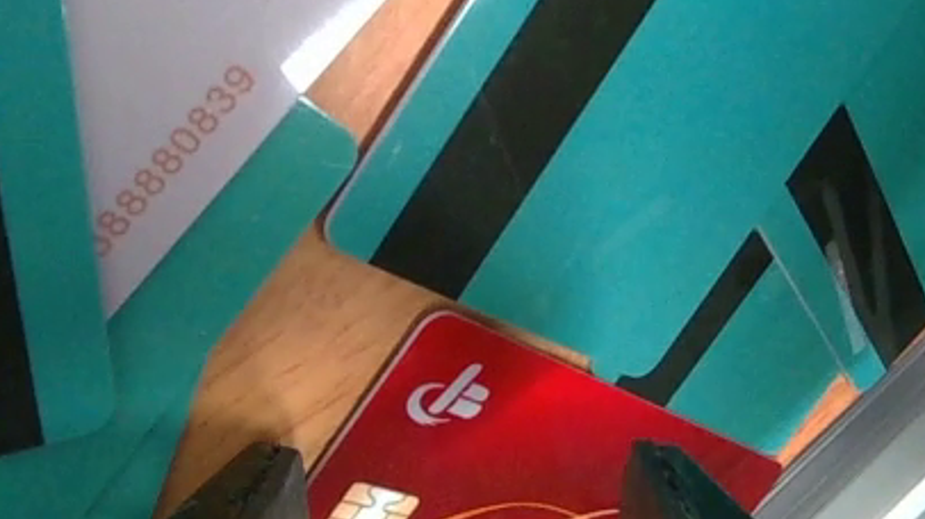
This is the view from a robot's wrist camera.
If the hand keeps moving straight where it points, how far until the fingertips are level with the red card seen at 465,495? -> Approx. 1.2 centimeters.
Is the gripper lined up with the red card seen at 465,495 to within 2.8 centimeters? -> Yes.
